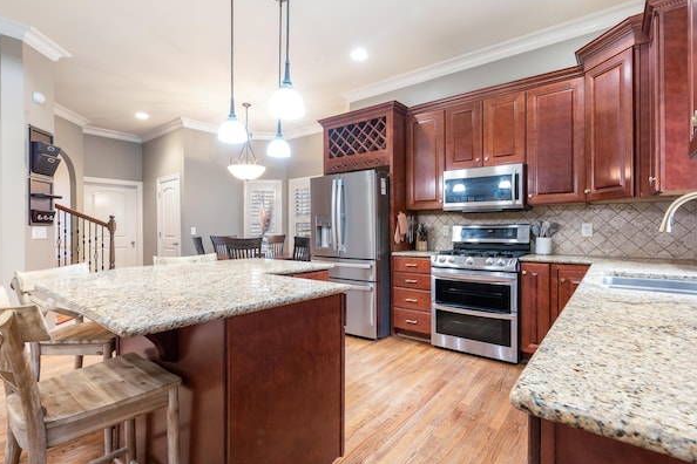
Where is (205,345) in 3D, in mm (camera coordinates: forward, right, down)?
(1228, -498, 394)

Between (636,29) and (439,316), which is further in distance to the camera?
(439,316)

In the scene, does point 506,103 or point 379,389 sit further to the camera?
point 506,103

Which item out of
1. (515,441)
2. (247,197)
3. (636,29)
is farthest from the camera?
(247,197)

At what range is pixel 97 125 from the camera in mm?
5685

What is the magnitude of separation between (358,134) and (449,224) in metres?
1.43

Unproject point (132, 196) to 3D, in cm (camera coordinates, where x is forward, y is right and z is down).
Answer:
(634, -394, -65)

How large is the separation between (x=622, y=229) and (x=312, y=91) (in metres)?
3.57

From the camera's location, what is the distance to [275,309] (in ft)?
4.29

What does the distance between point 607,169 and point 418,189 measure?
162 centimetres

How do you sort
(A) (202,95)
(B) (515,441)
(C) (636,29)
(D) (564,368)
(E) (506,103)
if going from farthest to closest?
1. (A) (202,95)
2. (E) (506,103)
3. (C) (636,29)
4. (B) (515,441)
5. (D) (564,368)

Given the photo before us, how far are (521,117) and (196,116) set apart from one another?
4.49m

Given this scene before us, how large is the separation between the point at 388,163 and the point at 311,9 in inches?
62.2

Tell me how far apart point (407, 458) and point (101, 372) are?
144cm

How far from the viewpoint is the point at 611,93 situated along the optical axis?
265cm

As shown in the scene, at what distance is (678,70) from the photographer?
1.98m

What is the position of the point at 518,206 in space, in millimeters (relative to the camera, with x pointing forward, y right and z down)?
(3152, 1489, -224)

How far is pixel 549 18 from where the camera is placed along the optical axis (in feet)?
9.80

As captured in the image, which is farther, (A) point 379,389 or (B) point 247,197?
(B) point 247,197

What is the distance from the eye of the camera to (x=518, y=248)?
338 cm

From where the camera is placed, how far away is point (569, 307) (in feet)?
3.74

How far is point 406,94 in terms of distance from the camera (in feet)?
13.5

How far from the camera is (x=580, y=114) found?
289 cm
